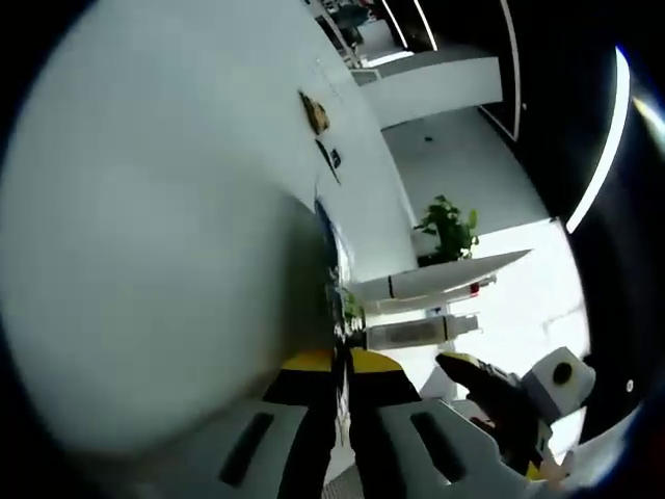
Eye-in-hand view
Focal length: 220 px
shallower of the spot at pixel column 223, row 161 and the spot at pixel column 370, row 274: the spot at pixel column 223, row 161
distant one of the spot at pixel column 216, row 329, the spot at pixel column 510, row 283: the spot at pixel column 510, row 283
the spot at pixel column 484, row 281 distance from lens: 0.220 metres
